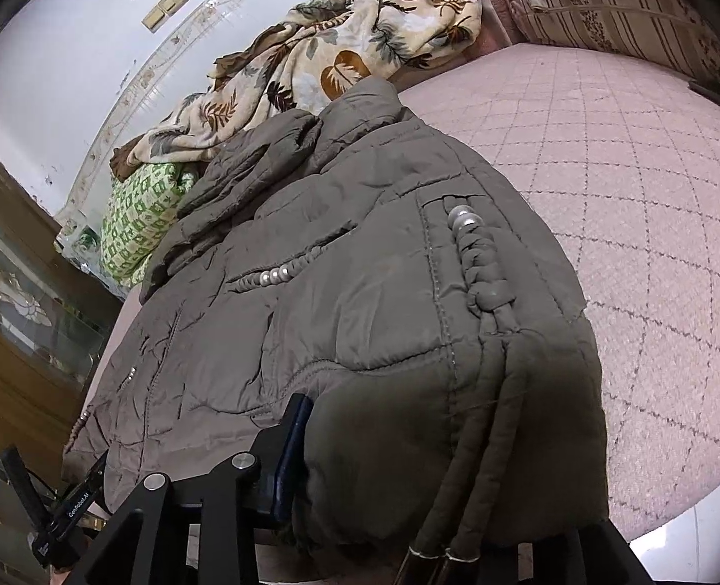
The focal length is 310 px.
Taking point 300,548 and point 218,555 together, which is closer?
point 218,555

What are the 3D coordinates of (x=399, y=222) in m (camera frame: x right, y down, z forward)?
(0.017, -0.030, 0.129)

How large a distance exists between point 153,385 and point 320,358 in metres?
0.176

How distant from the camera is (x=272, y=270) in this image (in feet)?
0.616

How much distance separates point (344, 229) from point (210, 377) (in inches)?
4.39

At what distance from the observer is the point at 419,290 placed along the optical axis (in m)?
0.095

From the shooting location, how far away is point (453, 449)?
6.3 centimetres

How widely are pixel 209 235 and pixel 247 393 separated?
30.4 centimetres

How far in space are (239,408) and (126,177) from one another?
99.7 cm

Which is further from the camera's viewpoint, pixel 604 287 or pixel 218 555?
pixel 604 287

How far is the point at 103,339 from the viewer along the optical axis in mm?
989

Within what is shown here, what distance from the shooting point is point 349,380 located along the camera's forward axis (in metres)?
0.091

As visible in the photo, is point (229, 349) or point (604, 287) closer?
point (604, 287)

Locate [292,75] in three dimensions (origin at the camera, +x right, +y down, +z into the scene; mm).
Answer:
(-144, -483, 540)

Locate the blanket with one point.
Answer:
[338, 53]

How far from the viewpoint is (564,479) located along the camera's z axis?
49 millimetres

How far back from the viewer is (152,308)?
1.116ft

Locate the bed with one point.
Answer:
[662, 228]

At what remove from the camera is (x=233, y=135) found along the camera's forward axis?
601 millimetres
